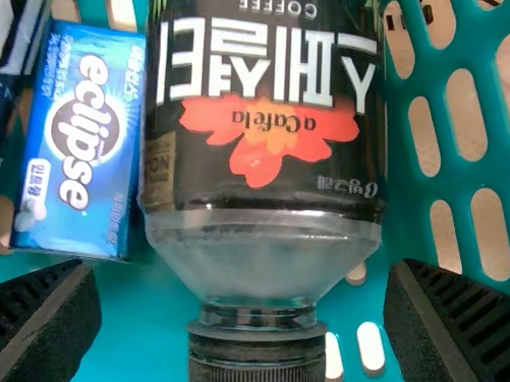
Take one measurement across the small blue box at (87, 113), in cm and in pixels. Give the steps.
Real span ≈ 7.3 cm
Opposite edges: (68, 253), (99, 29)
Span in pixels = sqrt((99 - 68)^2 + (253 - 29)^2) = 226 px
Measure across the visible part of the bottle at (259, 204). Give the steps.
Real span ≈ 6.1 cm
Opposite edges: (140, 204), (385, 204)
Span in pixels = 385 - 140 = 245 px
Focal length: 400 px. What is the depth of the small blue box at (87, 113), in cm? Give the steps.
Distance = focal length * real span / span in pixels = 400 * 7.3 / 226 = 12.9 cm
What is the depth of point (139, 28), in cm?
15.0
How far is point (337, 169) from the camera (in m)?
0.090
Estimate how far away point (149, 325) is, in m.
0.147
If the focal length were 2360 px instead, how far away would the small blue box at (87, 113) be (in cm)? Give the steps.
Distance = focal length * real span / span in pixels = 2360 * 7.3 / 226 = 76.2 cm
